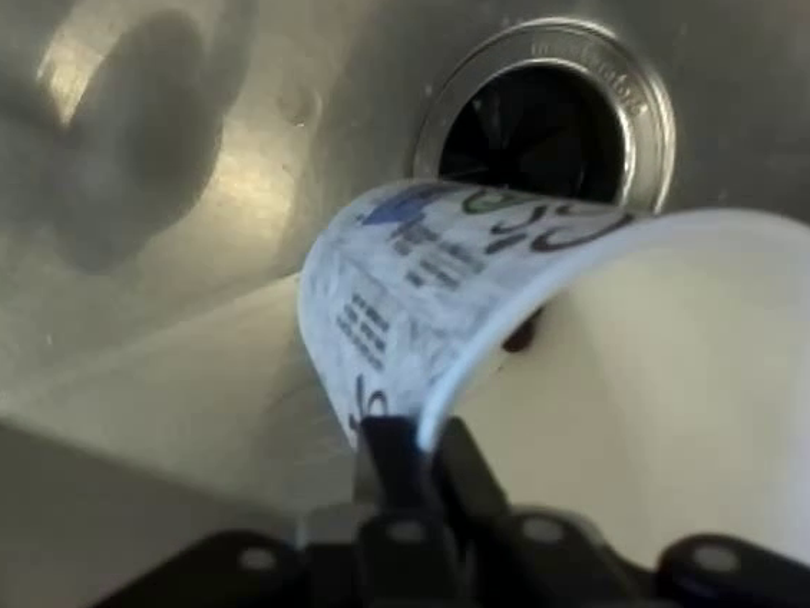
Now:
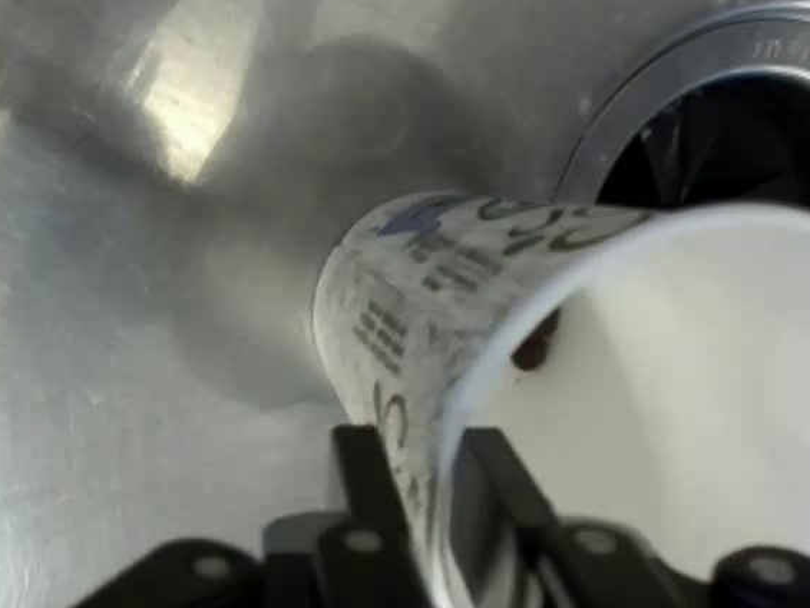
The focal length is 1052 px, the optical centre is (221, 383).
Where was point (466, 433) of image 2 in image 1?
moved
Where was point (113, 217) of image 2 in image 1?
[146, 176]
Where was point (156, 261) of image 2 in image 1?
[174, 202]
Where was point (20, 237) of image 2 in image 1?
[91, 191]
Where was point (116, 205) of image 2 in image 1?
[148, 169]
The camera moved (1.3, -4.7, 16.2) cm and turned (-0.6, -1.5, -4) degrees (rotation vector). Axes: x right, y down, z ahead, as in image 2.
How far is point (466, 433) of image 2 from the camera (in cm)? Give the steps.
Match in image 1: it moved, so can't triangulate
Depth ≈ 15.8 cm
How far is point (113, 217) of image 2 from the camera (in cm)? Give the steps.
Match in image 1: (146, 176)
Lens distortion: small
Corrected for the turn = (146, 176) rotated by (0.6, 1.5, 4) degrees = (188, 161)
Disparity in x = 188 − 113 = 75 px
Pixels from centre = 188 − 221 = -33 px
Depth = (focal length × move right − pixels from centre × move ahead) ÷ disparity = (1052 × 1.3 − (-33) × 16.2) ÷ 75 = (1367.6 − (-534.6)) ÷ 75 = 1902.2 ÷ 75 = 25.4 cm
